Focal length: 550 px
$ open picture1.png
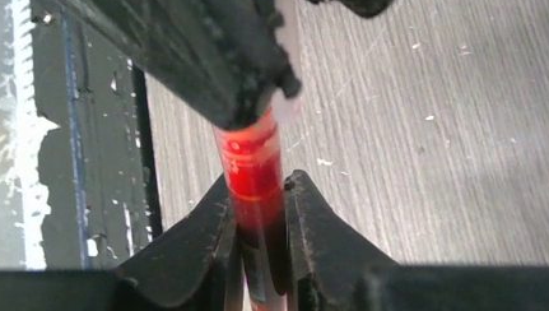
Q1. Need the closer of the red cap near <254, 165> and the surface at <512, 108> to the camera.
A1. red cap near <254, 165>

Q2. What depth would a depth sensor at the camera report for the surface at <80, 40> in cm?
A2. 39.3

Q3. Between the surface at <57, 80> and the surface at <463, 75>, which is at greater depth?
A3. surface at <57, 80>

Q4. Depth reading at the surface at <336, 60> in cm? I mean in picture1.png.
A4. 27.8

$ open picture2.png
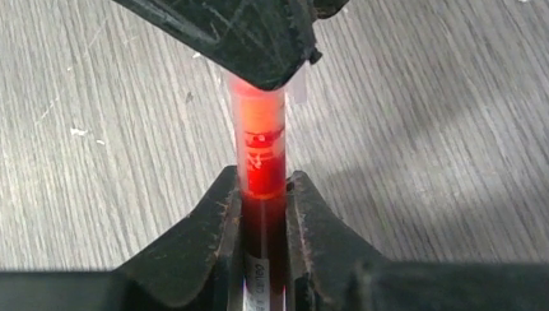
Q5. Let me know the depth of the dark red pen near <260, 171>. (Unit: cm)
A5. 11.4

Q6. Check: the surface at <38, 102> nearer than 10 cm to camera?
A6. no

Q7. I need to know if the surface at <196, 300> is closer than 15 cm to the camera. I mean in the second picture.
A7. yes

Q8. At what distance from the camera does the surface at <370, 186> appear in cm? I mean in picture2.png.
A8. 16.1

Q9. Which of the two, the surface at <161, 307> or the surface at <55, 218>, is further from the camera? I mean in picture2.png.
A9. surface at <55, 218>

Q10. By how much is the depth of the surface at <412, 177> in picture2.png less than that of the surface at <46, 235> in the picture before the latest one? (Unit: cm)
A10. 23.8

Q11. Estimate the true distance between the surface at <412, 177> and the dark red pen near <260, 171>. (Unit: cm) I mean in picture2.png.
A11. 5.9

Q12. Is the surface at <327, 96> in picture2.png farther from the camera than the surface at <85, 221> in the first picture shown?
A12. no

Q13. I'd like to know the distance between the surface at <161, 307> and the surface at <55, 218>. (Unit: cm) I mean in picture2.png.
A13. 18.0

